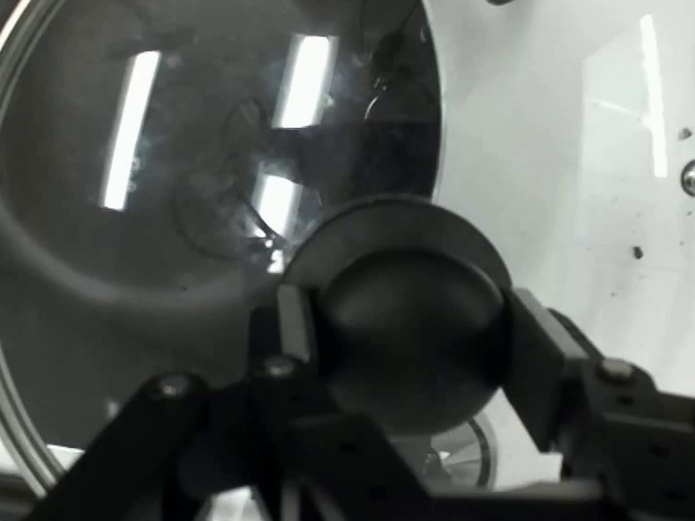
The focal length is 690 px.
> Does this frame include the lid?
Yes.
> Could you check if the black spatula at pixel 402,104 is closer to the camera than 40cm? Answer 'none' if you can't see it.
none
